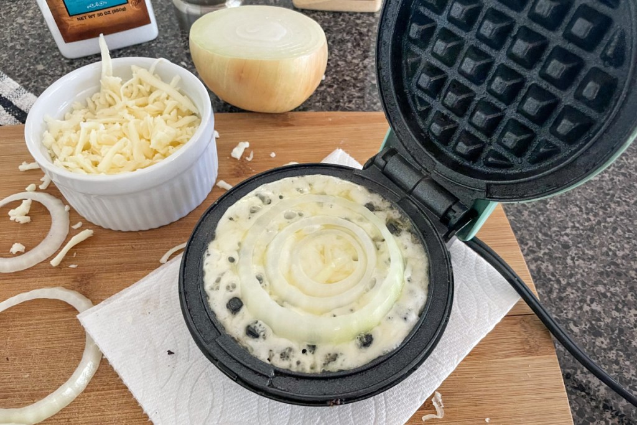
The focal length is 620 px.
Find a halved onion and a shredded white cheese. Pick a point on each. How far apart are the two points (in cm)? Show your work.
Halved onion: pixel (260, 56), depth ≈ 34.6 cm
Shredded white cheese: pixel (122, 124), depth ≈ 31.9 cm
Offset across the image ≈ 8.0 cm
Depth offset = 34.6 − 31.9 = 2.7 cm
Distance = √(offset across the image² + depth offset²) = √(8.0² + 2.7²) = 8.4 cm
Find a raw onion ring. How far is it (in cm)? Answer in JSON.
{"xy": [306, 301], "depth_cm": 25.2}
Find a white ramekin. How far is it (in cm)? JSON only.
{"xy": [139, 185], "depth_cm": 29.6}
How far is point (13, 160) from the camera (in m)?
0.350
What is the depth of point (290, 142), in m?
0.368
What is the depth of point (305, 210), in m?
0.279
